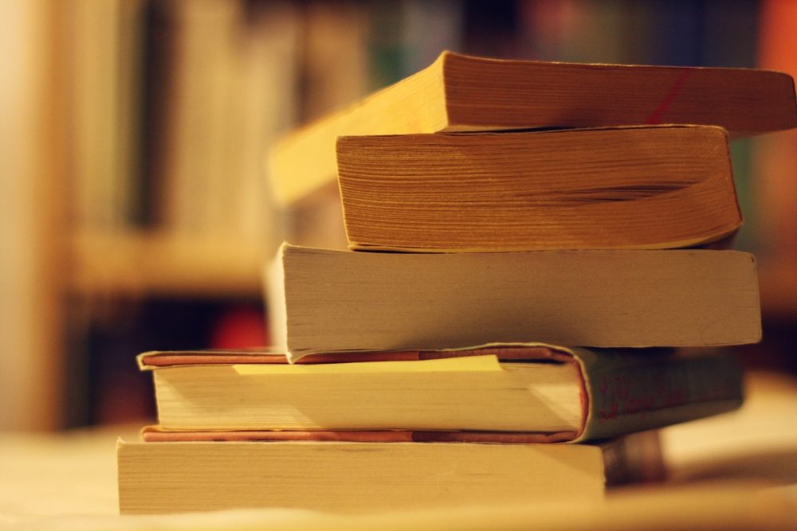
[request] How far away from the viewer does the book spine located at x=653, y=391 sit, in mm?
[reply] About 414 millimeters.
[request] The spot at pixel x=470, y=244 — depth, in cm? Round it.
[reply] About 40 centimeters.
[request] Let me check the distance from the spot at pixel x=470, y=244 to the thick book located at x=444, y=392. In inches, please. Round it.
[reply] About 2 inches.
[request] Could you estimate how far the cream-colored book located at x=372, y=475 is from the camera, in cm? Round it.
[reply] About 39 centimeters.
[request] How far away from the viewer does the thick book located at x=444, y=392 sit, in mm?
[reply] About 386 millimeters.
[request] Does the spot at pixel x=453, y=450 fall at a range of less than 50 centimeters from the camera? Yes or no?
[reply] Yes.
